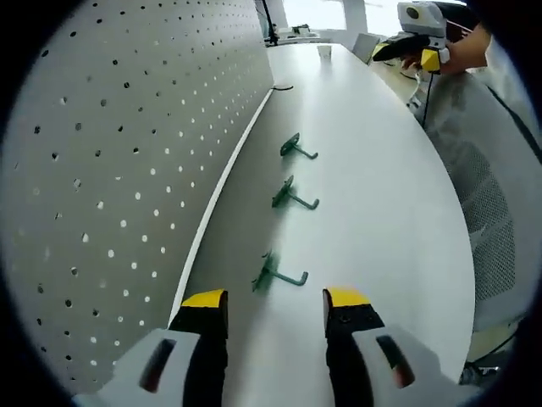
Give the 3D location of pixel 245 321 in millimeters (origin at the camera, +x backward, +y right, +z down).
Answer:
(-142, -27, 108)

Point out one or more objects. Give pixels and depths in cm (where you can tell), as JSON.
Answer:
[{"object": "black cable", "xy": [284, 89]}, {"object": "white pegboard", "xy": [127, 170], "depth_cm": 10.1}]

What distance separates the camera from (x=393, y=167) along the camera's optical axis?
0.206 metres

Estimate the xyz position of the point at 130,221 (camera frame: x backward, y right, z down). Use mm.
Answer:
(-108, -113, 12)

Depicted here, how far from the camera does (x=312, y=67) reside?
533 millimetres

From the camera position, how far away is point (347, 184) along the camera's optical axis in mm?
205

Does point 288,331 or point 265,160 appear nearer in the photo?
point 288,331

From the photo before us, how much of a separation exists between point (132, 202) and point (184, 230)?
0.073 m

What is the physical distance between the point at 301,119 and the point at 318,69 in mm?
406

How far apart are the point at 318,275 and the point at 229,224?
0.375ft

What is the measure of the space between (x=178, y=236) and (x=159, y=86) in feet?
0.494

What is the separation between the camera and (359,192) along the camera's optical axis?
195mm

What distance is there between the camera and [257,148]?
0.895ft

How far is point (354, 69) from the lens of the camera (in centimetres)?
48.0

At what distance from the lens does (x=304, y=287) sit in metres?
0.151

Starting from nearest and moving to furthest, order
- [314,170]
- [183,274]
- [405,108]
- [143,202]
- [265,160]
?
[143,202]
[183,274]
[314,170]
[265,160]
[405,108]

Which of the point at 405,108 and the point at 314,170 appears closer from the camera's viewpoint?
the point at 314,170

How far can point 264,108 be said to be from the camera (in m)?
0.357
